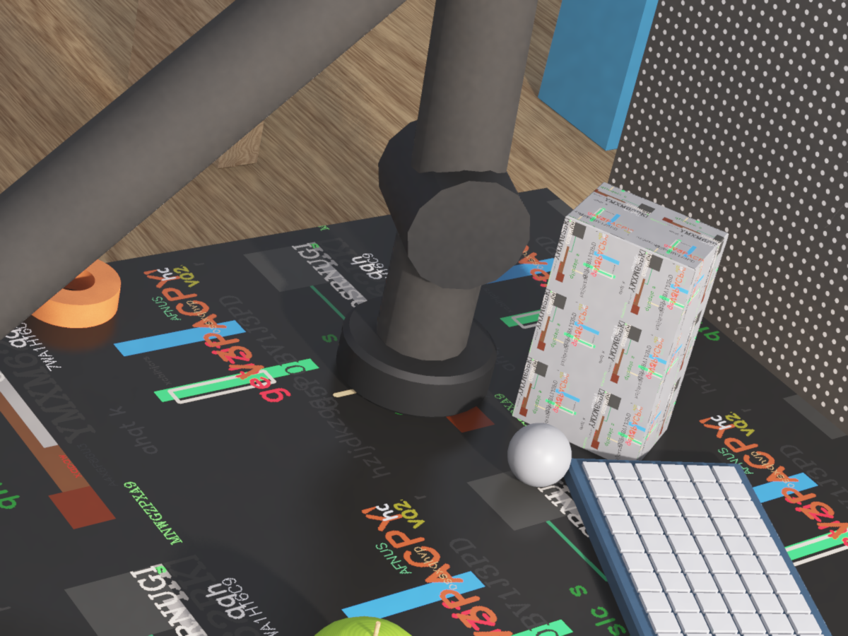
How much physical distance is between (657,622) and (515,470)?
0.526 feet

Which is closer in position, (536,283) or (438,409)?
(438,409)

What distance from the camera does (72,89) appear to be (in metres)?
3.120

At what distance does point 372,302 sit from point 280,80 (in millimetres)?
303

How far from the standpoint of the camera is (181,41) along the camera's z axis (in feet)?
9.907

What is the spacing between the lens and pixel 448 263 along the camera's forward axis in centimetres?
138.5

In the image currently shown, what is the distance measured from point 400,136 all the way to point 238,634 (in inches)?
14.92

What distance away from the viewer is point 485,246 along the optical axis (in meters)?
1.385

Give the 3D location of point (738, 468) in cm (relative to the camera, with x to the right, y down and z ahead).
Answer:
(21.7, 10.4, 144.5)

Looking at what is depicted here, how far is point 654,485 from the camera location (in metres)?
1.403

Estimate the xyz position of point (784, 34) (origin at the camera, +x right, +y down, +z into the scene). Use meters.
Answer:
(0.281, -0.221, 1.631)

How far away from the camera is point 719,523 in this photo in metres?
1.381

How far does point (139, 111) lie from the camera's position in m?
1.203

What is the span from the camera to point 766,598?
1322 millimetres

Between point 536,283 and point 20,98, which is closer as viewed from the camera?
point 536,283

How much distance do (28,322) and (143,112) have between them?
0.975 feet

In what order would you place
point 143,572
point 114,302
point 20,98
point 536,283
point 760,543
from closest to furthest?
point 143,572, point 760,543, point 114,302, point 536,283, point 20,98

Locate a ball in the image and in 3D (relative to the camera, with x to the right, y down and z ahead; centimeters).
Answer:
(539,454), at (7.6, 9.0, 137.7)
